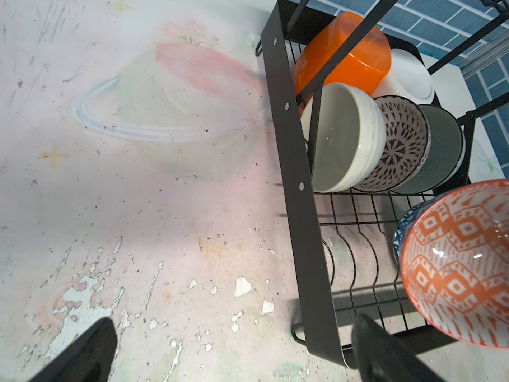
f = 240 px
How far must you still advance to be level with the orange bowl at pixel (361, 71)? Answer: Approx. 25.3 centimeters.
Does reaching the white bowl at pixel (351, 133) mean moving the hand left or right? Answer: Right.
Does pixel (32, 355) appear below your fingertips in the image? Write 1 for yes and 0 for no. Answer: 1.
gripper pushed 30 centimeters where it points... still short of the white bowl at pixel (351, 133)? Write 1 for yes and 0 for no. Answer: 0
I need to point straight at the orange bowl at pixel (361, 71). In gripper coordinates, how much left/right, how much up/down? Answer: Right 15.5 centimeters / up 6.8 centimeters.
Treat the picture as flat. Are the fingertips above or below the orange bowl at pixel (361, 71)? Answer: Below.
